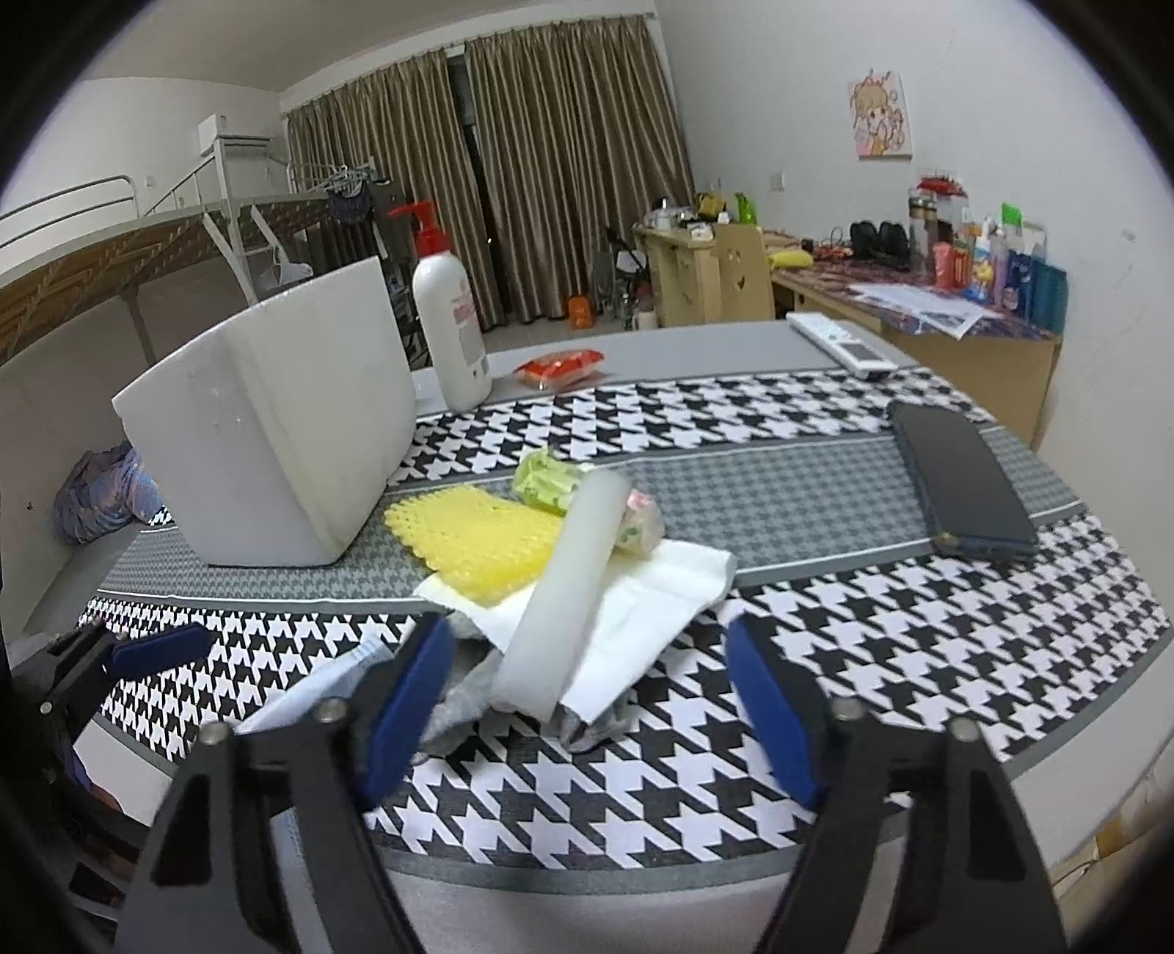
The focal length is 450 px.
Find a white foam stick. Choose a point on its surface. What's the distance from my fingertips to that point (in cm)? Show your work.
Where the fingertips would meet: at (591, 624), depth ≈ 12.9 cm
White foam stick: at (540, 664), depth ≈ 14.6 cm
Ahead = object depth − fingertip depth = 14.6 − 12.9 = 1.7 cm
Right of the fingertips ≈ -1.7 cm
Down from the fingertips ≈ 2.0 cm
Straight-line distance = √(ahead² + right² + down²) = √(1.7² + (-1.7)² + 2.0²) = 3.1 cm
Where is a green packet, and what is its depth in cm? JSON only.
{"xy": [548, 481], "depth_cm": 21.5}
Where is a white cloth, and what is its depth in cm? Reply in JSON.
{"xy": [650, 601], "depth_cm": 17.5}
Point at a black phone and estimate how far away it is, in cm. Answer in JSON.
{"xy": [972, 508], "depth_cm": 18.2}
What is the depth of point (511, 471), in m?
0.305
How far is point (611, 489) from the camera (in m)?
0.195
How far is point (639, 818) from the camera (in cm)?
11.9
